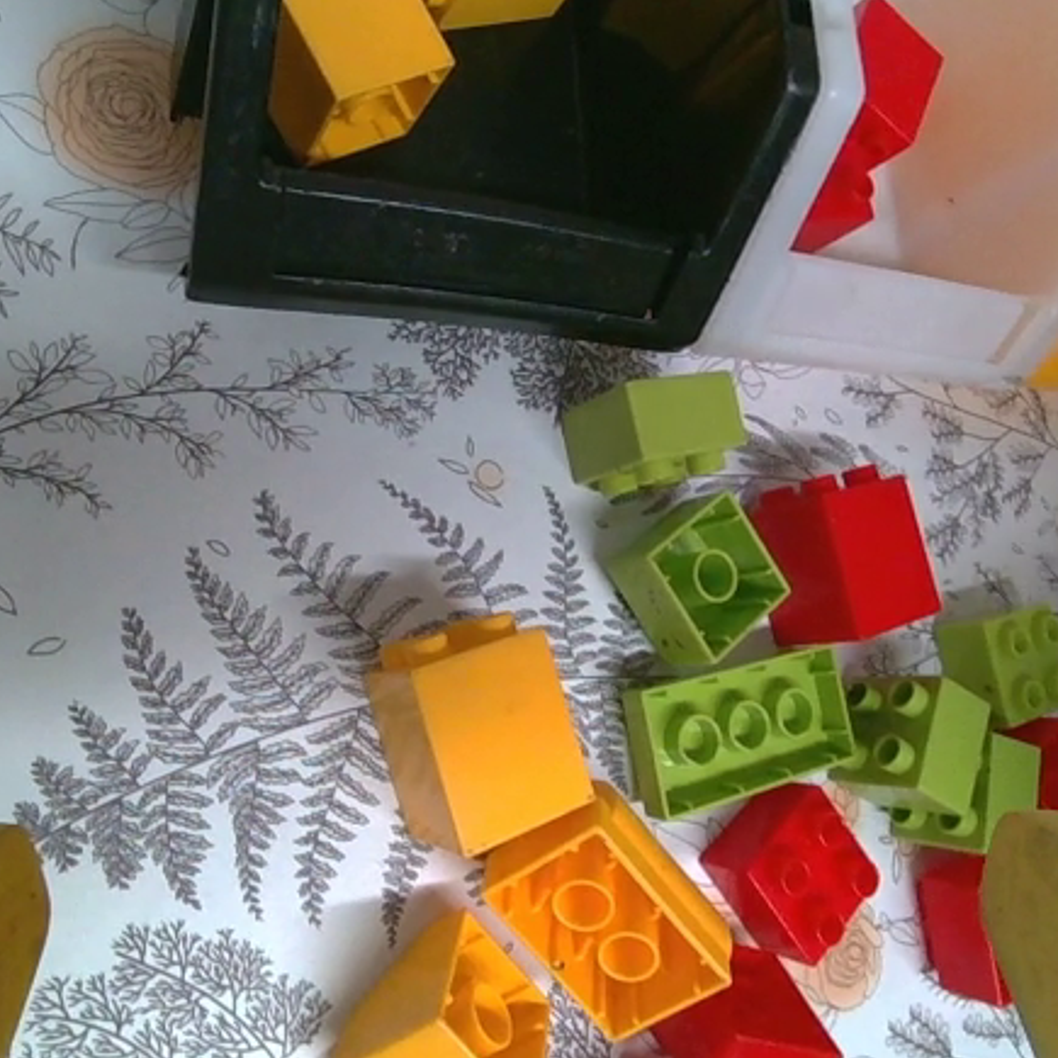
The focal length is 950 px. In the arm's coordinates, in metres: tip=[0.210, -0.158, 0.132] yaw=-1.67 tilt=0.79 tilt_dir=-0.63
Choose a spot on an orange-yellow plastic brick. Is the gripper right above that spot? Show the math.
Orange-yellow plastic brick: pixel (587, 888)
Going straight down, the gripper lands at: (252, 788)
Gap right in the picture: about 0.069 m
Gap up in the picture: about -0.022 m
Picture right, in the arm's axes = (cos(yaw), sin(yaw)) = (cos(-1.67), sin(-1.67)) = (-0.099, -0.995)
Picture up, in the arm's axes = (-sin(yaw), cos(yaw)) = (0.995, -0.099)
Move = gap right * picture right + gap up * picture up = 0.069 * (-0.099, -0.995) + (-0.022) * (0.995, -0.099) = (-0.029, -0.066) m
Goal = tip + move = (0.210, -0.158) + (-0.029, -0.066) = (0.181, -0.224) m
Length of the move = sqrt((-0.029)^2 + (-0.066)^2) = 0.072 m
Lined up (within 0.02 m)? 0.072 >= 0.02, so no
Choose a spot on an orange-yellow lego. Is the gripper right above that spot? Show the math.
Orange-yellow lego: pixel (456, 1022)
Going straight down, the gripper lands at: (252, 788)
Gap right in the picture: about 0.038 m
Gap up in the picture: about -0.045 m
Picture right, in the arm's axes = (cos(yaw), sin(yaw)) = (cos(-1.67), sin(-1.67)) = (-0.099, -0.995)
Picture up, in the arm's axes = (-sin(yaw), cos(yaw)) = (0.995, -0.099)
Move = gap right * picture right + gap up * picture up = 0.038 * (-0.099, -0.995) + (-0.045) * (0.995, -0.099) = (-0.049, -0.033) m
Goal = tip + move = (0.210, -0.158) + (-0.049, -0.033) = (0.161, -0.191) m
Length of the move = sqrt((-0.049)^2 + (-0.033)^2) = 0.059 m
Lined up (within 0.02 m)? 0.059 >= 0.02, so no
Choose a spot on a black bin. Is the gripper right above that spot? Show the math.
Black bin: pixel (580, 183)
Going straight down, the gripper lands at: (252, 788)
Gap right in the picture: about 0.081 m
Gap up in the picture: about 0.156 m
Picture right, in the arm's axes = (cos(yaw), sin(yaw)) = (cos(-1.67), sin(-1.67)) = (-0.099, -0.995)
Picture up, in the arm's axes = (-sin(yaw), cos(yaw)) = (0.995, -0.099)
Move = gap right * picture right + gap up * picture up = 0.081 * (-0.099, -0.995) + 0.156 * (0.995, -0.099) = (0.147, -0.096) m
Goal = tip + move = (0.210, -0.158) + (0.147, -0.096) = (0.357, -0.254) m
Length of the move = sqrt(0.147^2 + (-0.096)^2) = 0.176 m
Lined up (within 0.02 m)? 0.176 >= 0.02, so no
